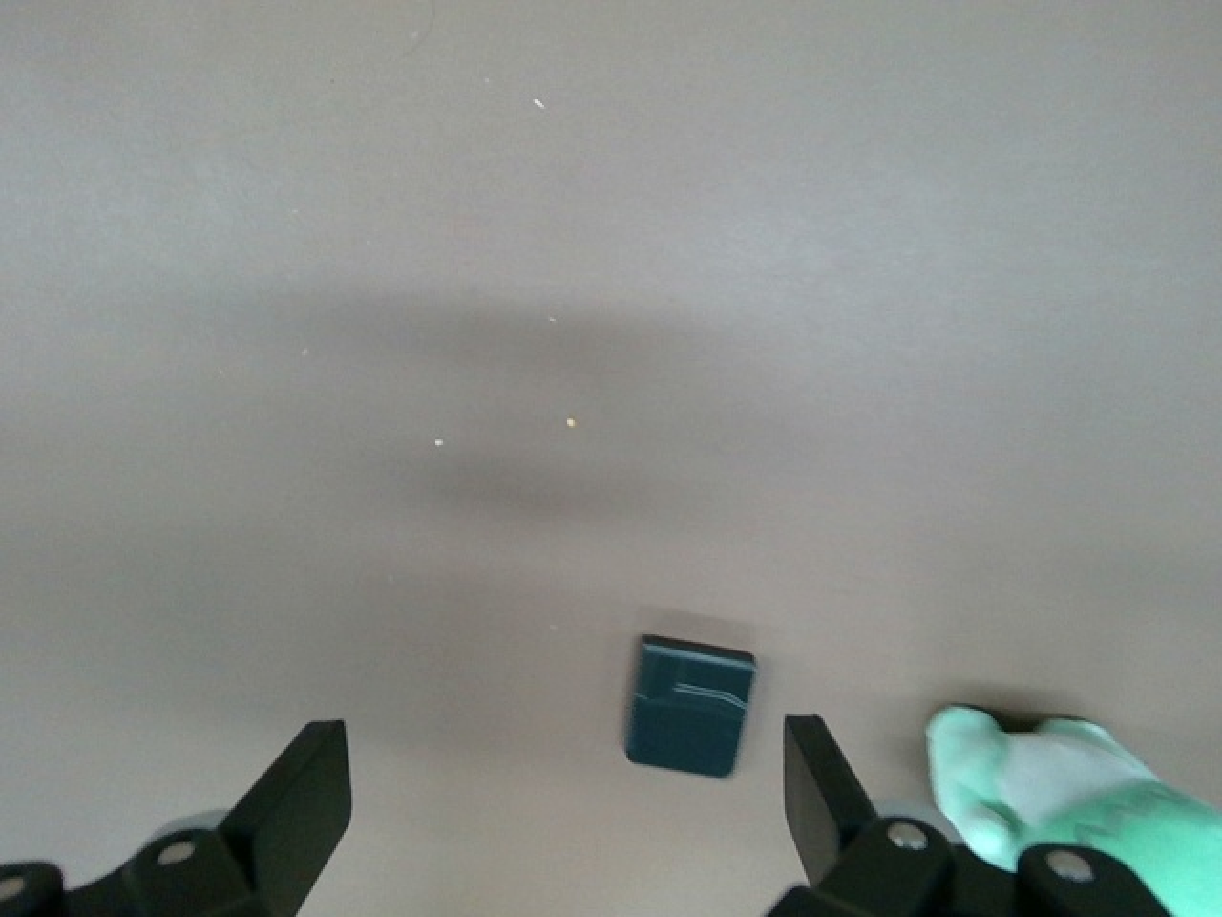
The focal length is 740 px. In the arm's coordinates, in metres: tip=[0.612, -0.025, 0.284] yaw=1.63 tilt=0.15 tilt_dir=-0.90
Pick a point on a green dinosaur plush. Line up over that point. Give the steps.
Green dinosaur plush: at (1054, 784)
Where the gripper would land: (652, 465)
Offset right in the picture ~ 0.204 m
Offset up in the picture ~ -0.140 m
Picture right, in the arm's axes = (cos(yaw), sin(yaw)) = (cos(1.63), sin(1.63)) = (-0.059, 0.998)
Picture up, in the arm's axes = (-sin(yaw), cos(yaw)) = (-0.998, -0.059)
Move = offset right * picture right + offset up * picture up = 0.204 * (-0.059, 0.998) + (-0.140) * (-0.998, -0.059) = (0.128, 0.212) m
New position = tip + move = (0.612, -0.025) + (0.128, 0.212) = (0.740, 0.187) m
Distance to move = sqrt(0.128**2 + 0.212**2) = 0.248 m
Lined up before moving (within 0.02 m)? 0.248 >= 0.02, so no
